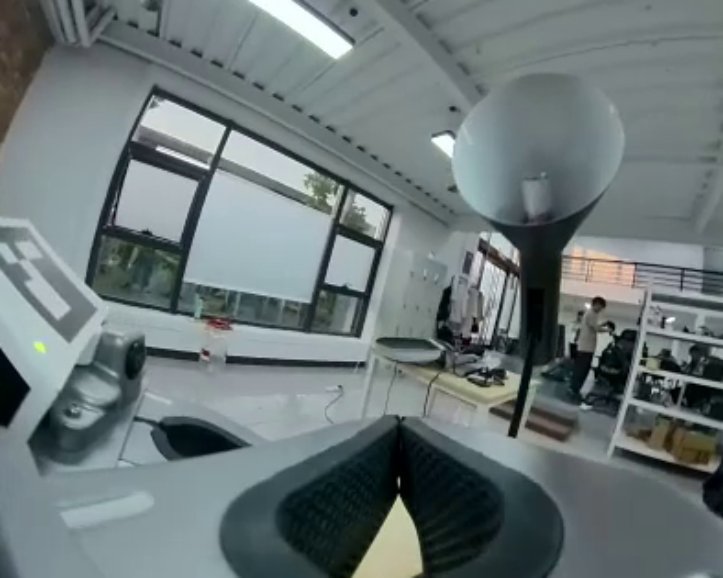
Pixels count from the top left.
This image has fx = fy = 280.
Q1. Along the camera's viewing axis, how much farther is the spot at pixel (199, 439) than the spot at pixel (340, 474) (metres)? Just the number.
A1. 0.068

Q2. From the camera, how far is the spot at pixel (402, 454) (metres)? Just the number.
A2. 0.095

Q3. Find the real distance, not the image one, between the spot at pixel (314, 470) and the spot at pixel (340, 474). I need it in metres. Just the number.
A3. 0.008

Q4. Which is nearer to the camera, would you say: the spot at pixel (397, 448) or the spot at pixel (270, 466)?
A4. spot at pixel (270, 466)

